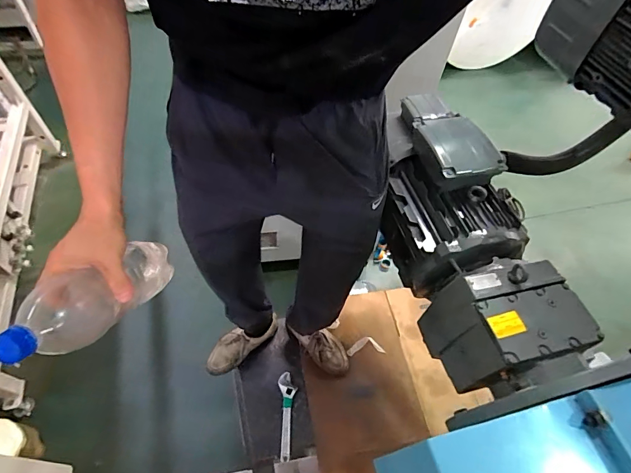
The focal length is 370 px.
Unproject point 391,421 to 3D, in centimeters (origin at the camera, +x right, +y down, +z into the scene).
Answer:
(23.6, 57.4, 115.2)

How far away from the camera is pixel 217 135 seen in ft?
2.019

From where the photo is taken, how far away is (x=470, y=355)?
63.0cm

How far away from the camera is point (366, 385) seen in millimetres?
1207

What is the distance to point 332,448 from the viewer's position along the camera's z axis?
110.3cm

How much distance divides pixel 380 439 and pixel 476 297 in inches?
27.92

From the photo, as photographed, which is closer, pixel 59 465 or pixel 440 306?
pixel 440 306

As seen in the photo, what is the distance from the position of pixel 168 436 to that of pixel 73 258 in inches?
82.21

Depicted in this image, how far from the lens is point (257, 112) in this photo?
21.98 inches

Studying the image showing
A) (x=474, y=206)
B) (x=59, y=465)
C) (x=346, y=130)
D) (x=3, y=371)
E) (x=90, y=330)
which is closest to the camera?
(x=90, y=330)

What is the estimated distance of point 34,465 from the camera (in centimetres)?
160.8

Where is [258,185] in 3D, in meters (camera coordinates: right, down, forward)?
(-0.101, -0.090, 0.654)

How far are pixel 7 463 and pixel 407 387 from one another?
1.592 meters

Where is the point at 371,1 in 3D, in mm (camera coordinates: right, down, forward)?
(42, -179, 282)

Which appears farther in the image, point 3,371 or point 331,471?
point 3,371

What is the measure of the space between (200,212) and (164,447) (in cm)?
191.0

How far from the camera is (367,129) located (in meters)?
0.591

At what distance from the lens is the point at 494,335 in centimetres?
59.5

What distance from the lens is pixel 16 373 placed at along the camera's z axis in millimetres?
2183

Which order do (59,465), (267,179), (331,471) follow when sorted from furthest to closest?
(59,465) > (331,471) > (267,179)

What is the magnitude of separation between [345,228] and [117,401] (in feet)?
7.302

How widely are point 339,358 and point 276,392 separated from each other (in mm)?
228

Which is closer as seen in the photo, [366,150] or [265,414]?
[366,150]
